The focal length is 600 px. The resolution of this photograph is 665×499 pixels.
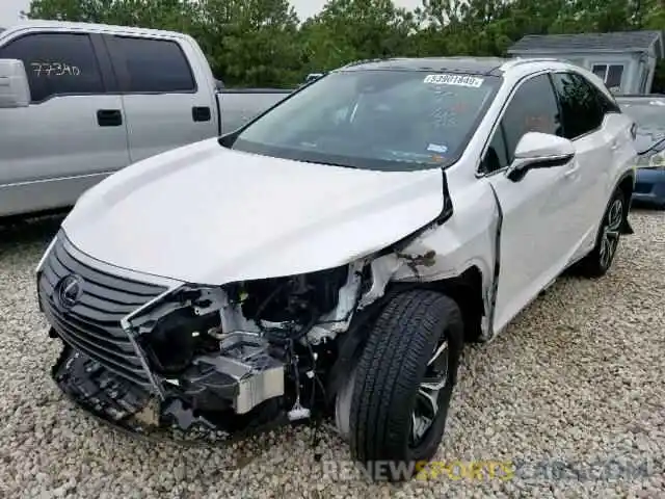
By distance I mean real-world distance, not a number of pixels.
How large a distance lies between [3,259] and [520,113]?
410 cm

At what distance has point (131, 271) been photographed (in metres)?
2.15

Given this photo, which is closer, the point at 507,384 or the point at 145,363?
the point at 145,363

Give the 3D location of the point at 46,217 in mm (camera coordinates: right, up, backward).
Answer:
(-2890, 320, -6008)

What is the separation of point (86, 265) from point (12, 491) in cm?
96

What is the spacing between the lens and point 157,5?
33062 millimetres

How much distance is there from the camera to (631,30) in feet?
96.0

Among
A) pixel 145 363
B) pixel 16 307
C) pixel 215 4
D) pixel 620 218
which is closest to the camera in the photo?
pixel 145 363

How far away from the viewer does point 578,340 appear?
372 cm

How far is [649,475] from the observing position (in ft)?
8.46

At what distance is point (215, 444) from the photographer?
2.18 m

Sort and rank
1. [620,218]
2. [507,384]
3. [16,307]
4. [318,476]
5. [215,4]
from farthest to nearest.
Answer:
[215,4]
[620,218]
[16,307]
[507,384]
[318,476]

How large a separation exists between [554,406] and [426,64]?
204 cm

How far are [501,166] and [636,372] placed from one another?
148 centimetres

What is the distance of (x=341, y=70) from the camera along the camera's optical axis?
3.84 metres

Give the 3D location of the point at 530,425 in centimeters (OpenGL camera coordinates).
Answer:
(95, -85, -287)

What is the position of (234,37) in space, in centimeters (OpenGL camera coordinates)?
(-347, 748, -2105)

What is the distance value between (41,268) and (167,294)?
0.91 metres

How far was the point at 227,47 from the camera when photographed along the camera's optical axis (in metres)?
21.1

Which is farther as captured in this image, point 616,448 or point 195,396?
point 616,448

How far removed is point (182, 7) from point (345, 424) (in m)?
27.3

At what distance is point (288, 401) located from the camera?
222 cm

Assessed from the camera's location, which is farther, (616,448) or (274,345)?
(616,448)
